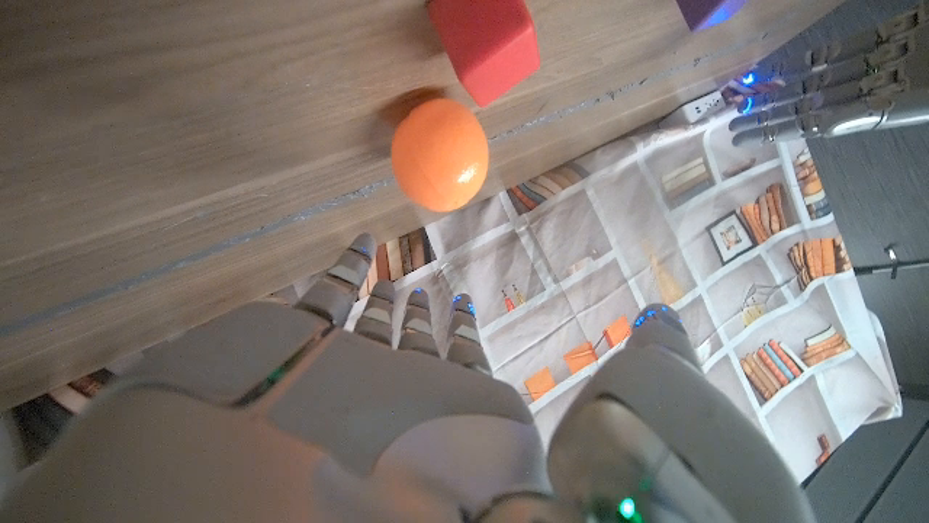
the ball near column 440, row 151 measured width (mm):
71
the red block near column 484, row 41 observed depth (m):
0.151
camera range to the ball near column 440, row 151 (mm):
214
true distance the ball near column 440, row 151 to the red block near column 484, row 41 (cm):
7.3
